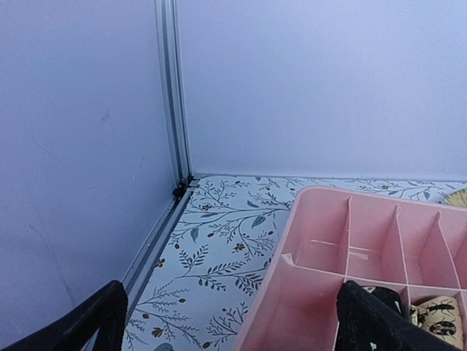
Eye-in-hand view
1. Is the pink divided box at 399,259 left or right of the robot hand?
right
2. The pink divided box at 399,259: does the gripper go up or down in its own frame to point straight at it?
down
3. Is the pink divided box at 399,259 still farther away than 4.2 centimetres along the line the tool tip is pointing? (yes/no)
yes
